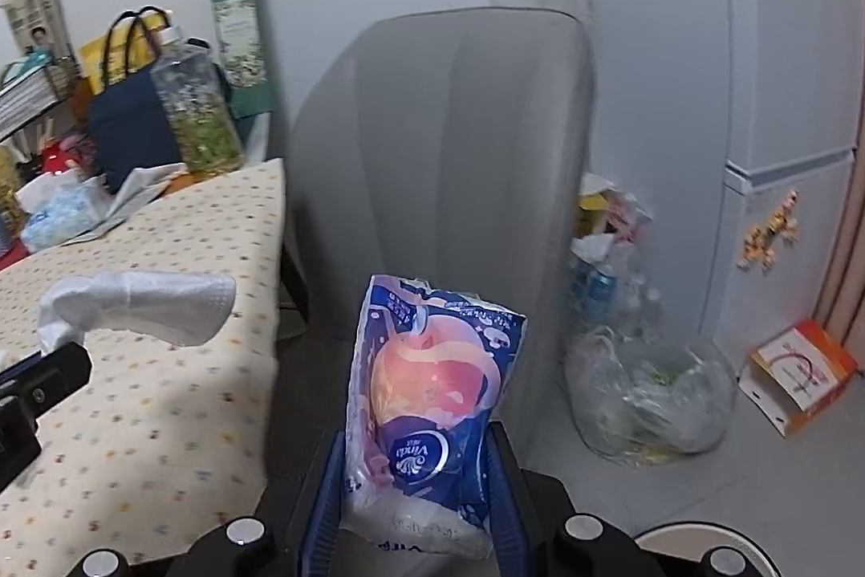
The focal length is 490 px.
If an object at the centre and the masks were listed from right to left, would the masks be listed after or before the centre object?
After.

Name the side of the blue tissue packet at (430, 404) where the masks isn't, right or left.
Right.

